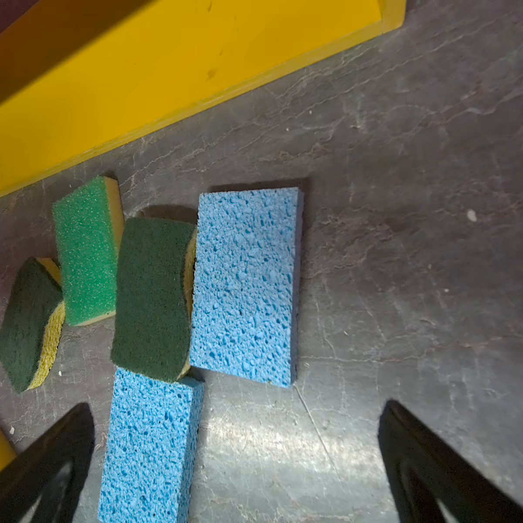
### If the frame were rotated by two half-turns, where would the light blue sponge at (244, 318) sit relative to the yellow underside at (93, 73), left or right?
right

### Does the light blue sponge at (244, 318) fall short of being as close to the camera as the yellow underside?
no

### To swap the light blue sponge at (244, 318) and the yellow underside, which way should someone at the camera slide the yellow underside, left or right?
right

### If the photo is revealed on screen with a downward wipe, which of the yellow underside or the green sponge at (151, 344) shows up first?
the yellow underside

